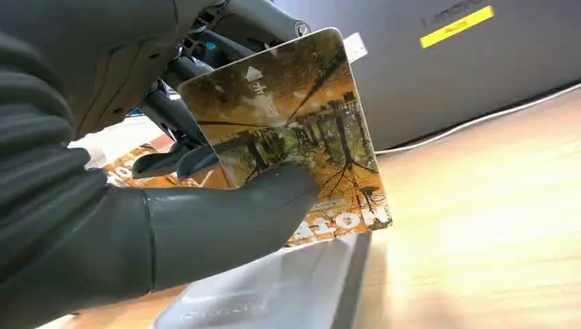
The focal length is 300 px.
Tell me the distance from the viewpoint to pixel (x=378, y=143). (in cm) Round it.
about 38cm
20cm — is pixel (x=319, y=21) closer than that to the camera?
no
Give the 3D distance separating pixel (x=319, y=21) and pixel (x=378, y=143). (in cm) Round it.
about 17cm
